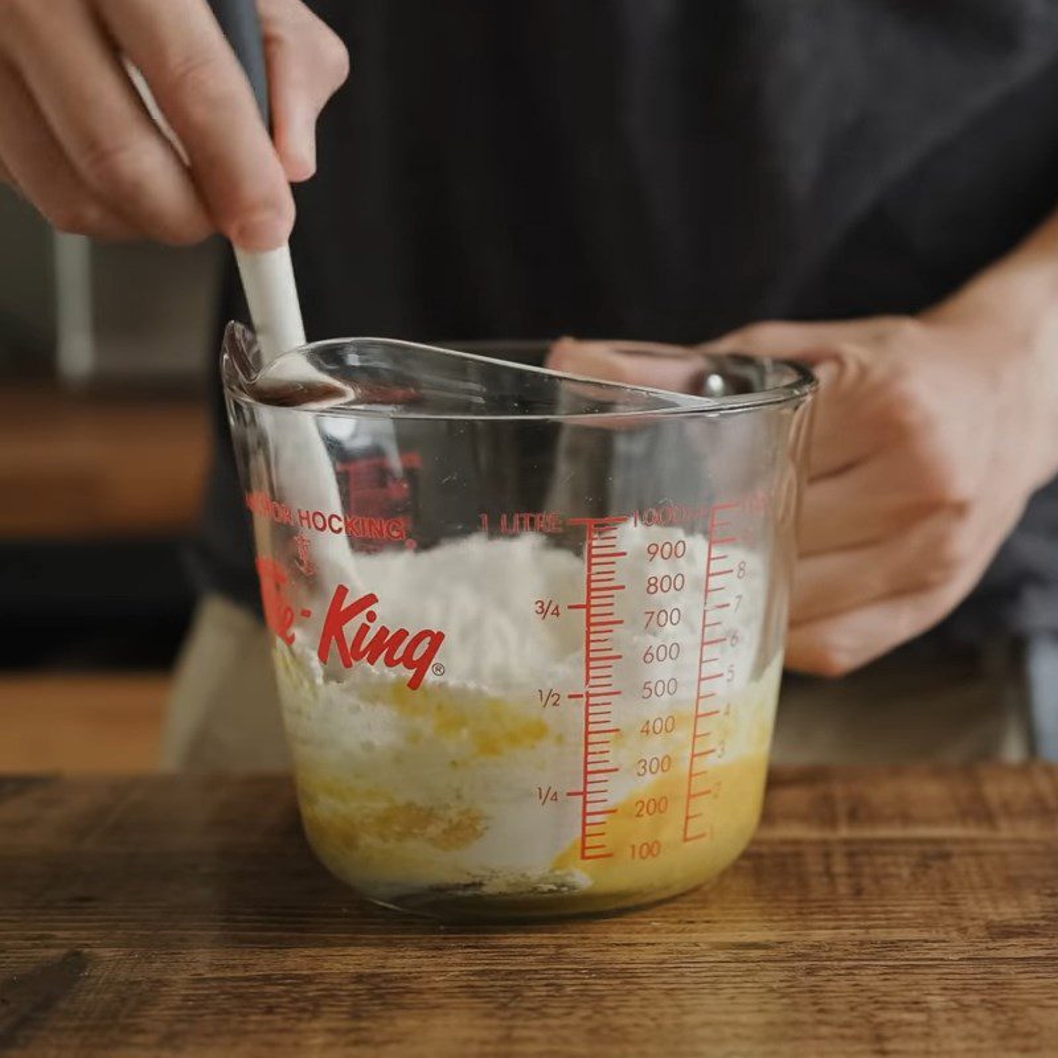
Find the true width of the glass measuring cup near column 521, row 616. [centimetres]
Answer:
Close to 14.3 cm.
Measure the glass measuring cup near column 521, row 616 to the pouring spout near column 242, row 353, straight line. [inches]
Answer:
That's roughly 4.1 in.
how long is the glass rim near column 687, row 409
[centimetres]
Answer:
Around 14.4 cm long.
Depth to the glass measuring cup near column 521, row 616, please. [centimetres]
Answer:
I'd say 55.7 cm.
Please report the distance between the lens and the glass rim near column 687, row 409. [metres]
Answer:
It's about 0.547 m away.
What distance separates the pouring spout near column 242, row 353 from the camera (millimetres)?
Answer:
Around 592 mm.
